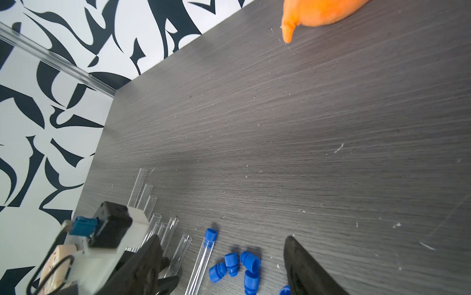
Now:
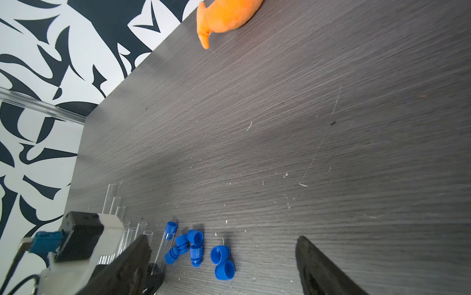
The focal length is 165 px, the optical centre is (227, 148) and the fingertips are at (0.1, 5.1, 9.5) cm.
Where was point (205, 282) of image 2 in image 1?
out of view
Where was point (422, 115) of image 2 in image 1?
out of view
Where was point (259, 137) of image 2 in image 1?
[355, 166]
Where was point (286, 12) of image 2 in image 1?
[410, 14]
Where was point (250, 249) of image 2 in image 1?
out of view
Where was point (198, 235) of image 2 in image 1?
[256, 262]
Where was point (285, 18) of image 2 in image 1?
[409, 21]
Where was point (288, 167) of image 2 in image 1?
[401, 216]
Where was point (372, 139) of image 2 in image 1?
out of view
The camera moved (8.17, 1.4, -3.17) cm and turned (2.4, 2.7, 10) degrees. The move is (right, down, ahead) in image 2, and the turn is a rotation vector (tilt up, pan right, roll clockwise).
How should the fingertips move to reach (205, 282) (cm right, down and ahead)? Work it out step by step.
Same point in image 1: out of view, so can't triangulate
Estimated depth ≈ 20.1 cm
Right of the camera ≈ -2.7 cm
Down from the camera ≈ 15.2 cm
From the fingertips = (right, down, depth) − fingertips = (-2.7, 15.2, 20.1) − (0.1, 5.1, 9.5) = (-2.8, 10.1, 10.6) cm
If I closed now, would that point be between the fingertips? no
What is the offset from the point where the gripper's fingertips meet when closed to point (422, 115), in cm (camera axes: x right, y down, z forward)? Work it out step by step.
Same point in image 1: out of view, so can't triangulate
Estimated depth ≈ 12.3 cm
Right of the camera = (x − centre x) × depth / focal length = (422 − 227) × 12.3 / 165 = 14.5 cm
Down from the camera = (y − centre y) × depth / focal length = (115 − 148) × 12.3 / 165 = -2.5 cm
From the fingertips = (right, down, depth) − fingertips = (14.5, -2.5, 12.3) − (0.1, 5.1, 9.5) = (14.4, -7.6, 2.8) cm
If I closed now, would that point be between the fingertips? no
